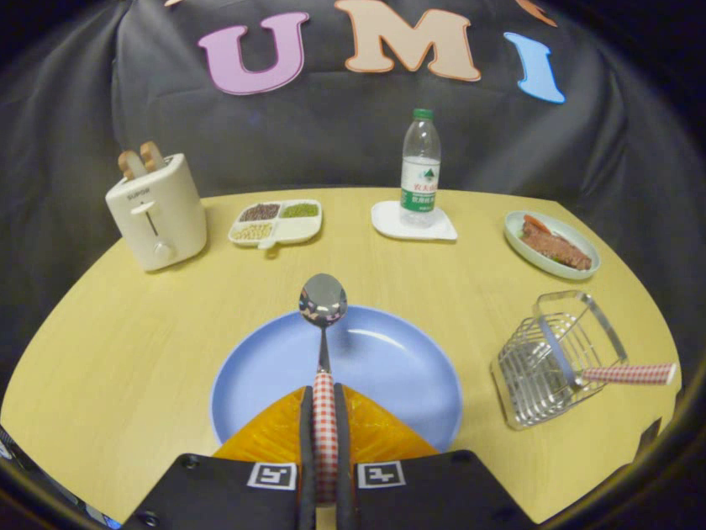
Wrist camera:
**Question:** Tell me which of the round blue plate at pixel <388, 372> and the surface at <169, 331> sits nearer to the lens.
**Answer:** The round blue plate at pixel <388, 372> sits closer.

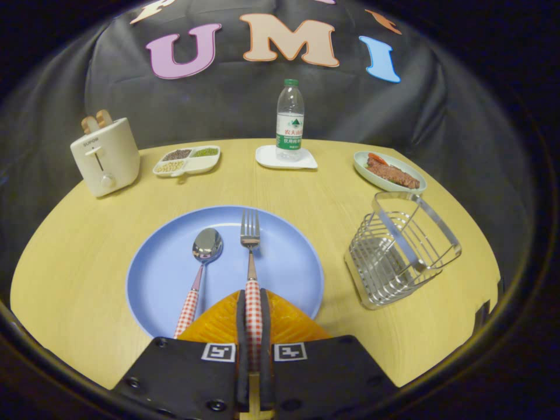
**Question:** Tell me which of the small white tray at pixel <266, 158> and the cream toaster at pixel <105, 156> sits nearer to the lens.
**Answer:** The cream toaster sits closer.

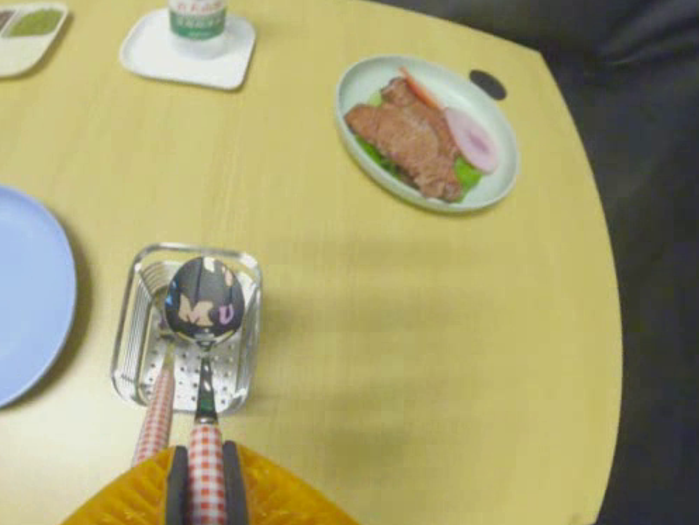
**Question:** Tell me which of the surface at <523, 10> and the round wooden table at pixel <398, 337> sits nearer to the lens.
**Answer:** The round wooden table at pixel <398, 337> sits closer.

